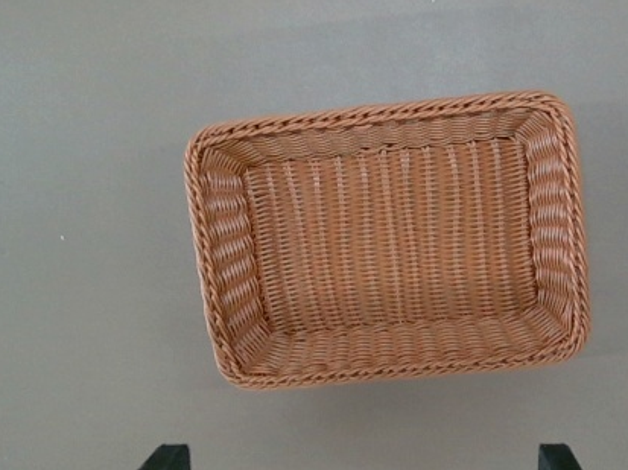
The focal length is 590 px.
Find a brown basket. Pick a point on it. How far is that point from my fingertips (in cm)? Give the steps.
Where the fingertips would meet: pixel (366, 457), depth ≈ 16.4 cm
Brown basket: pixel (396, 239), depth ≈ 57.9 cm
Ahead = object depth − fingertip depth = 57.9 − 16.4 = 41.5 cm
Right of the fingertips ≈ 0.3 cm
Down from the fingertips ≈ -5.8 cm
Distance = √(ahead² + right² + down²) = √(41.5² + 0.3² + (-5.8)²) = 41.9 cm
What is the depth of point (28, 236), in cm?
59.0
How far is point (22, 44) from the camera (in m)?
0.565
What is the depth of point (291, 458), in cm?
61.2
